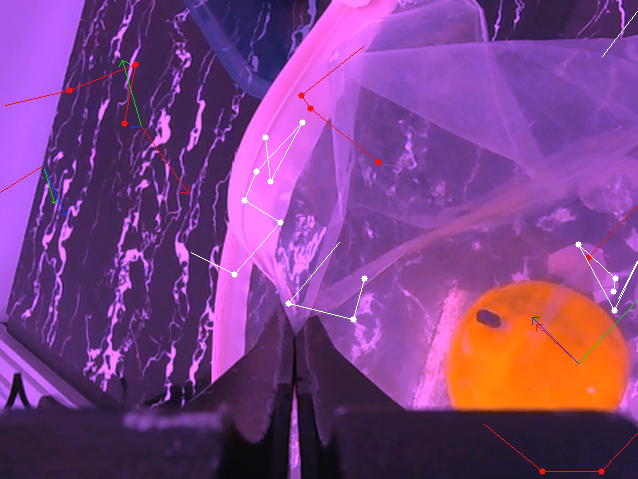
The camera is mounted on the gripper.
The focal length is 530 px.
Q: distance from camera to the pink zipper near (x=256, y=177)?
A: 0.151 m.
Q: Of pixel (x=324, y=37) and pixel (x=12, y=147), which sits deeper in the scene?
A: Pixel (x=12, y=147).
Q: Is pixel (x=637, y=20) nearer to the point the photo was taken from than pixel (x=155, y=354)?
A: Yes.
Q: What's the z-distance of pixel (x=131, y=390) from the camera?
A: 0.538 m.
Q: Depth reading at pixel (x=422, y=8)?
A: 0.162 m.
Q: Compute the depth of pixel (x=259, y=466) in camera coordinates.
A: 0.047 m.
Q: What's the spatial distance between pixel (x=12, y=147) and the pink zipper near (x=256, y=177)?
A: 0.701 m.
